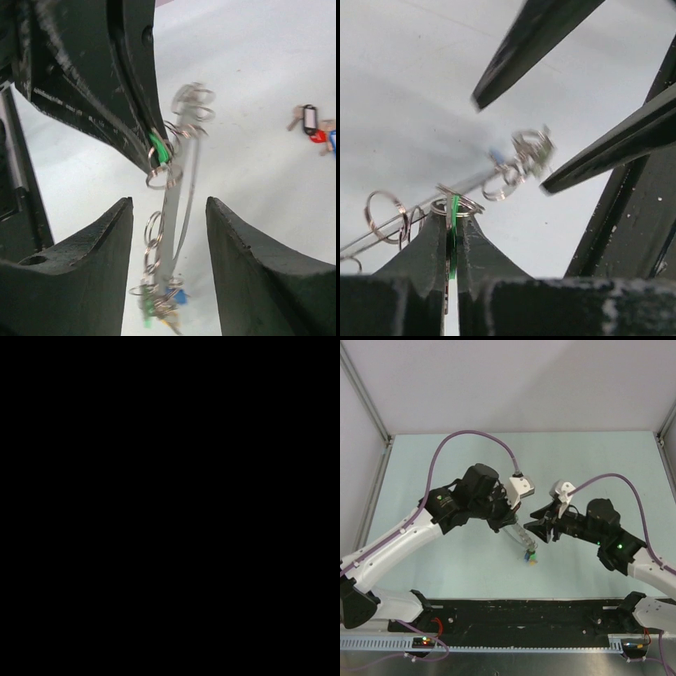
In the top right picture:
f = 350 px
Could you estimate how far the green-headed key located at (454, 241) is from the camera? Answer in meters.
0.102 m
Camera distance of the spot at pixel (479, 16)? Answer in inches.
14.3 in
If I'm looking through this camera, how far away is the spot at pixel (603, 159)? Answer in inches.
4.5 in
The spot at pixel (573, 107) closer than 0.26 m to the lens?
no
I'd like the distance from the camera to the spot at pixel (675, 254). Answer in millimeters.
398 mm
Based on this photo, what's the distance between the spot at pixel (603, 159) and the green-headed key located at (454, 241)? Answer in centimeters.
5.3 cm
